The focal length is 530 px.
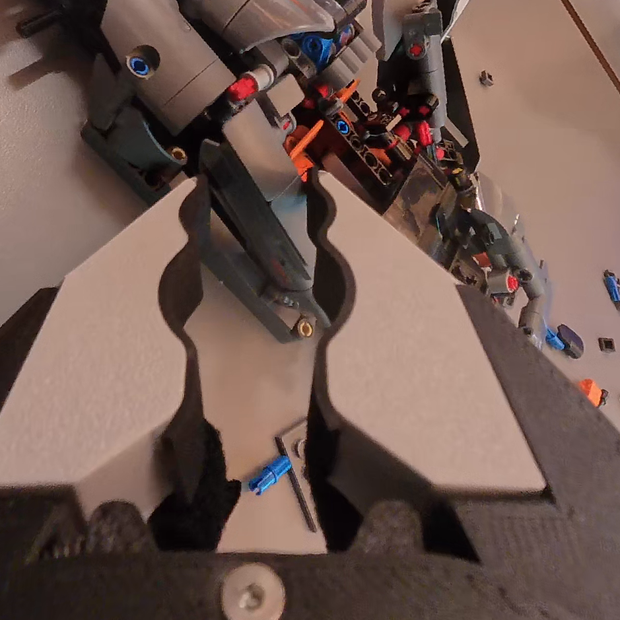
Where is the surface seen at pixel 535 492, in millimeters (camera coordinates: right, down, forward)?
(26, 20, 70)

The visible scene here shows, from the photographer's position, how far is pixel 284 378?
192mm

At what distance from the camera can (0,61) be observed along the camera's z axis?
146mm

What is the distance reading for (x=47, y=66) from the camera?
0.508ft

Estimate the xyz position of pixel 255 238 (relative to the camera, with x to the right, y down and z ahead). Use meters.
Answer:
(-0.018, -0.023, 0.162)

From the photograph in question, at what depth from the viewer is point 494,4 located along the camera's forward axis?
0.372m

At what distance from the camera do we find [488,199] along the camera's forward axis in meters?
0.215

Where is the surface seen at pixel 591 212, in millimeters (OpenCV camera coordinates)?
(192, -72, 384)

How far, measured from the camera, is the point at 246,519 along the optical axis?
0.173 m

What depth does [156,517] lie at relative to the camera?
15.3cm

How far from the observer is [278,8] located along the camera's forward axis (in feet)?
0.451

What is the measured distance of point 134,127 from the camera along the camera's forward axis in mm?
145
